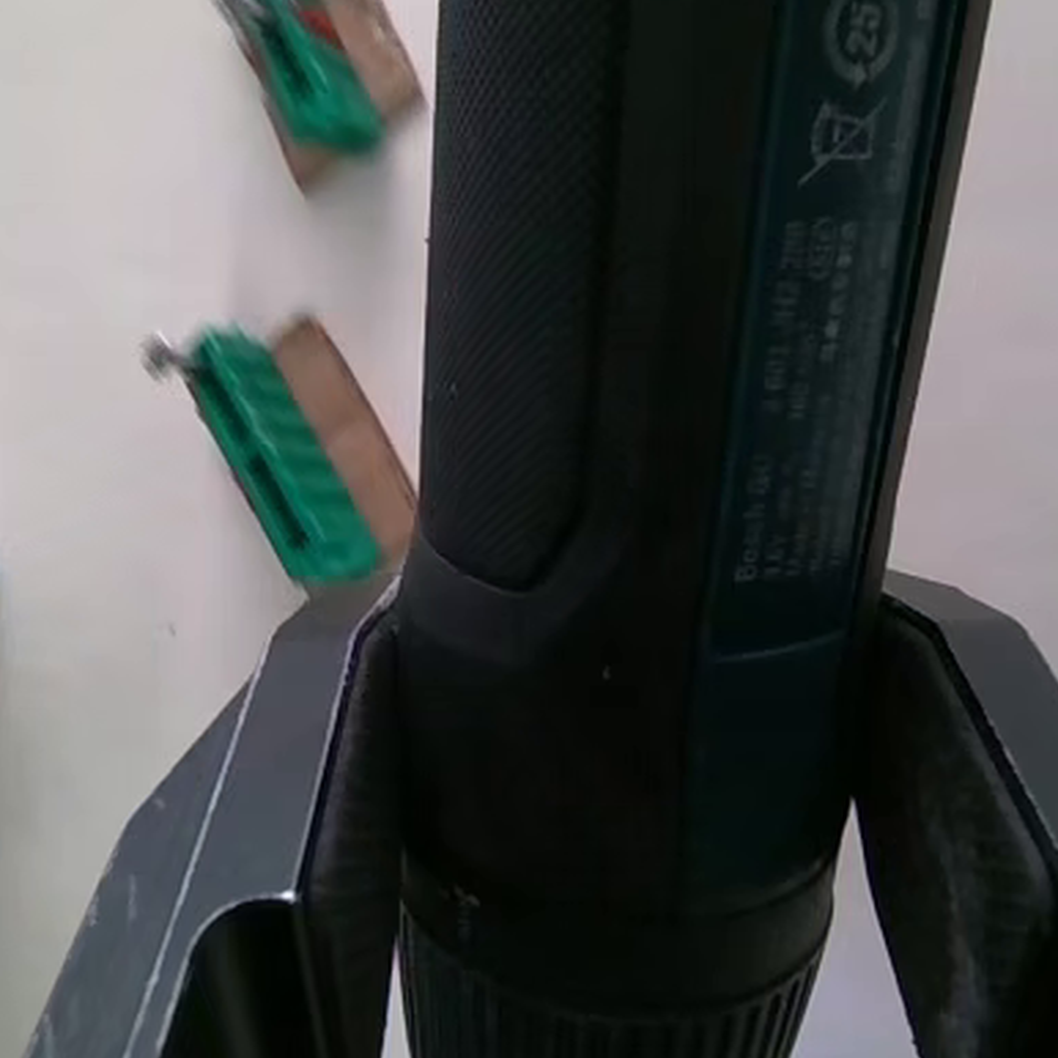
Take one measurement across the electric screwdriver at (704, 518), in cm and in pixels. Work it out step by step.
Actual span ≈ 3.1 cm
Opposite edges: (421, 500), (886, 531)
Span in pixels = √((886 − 421)² + (531 − 500)²) = 466 px
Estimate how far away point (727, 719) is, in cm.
7.0
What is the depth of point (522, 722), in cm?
7.2
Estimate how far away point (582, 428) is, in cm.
6.4
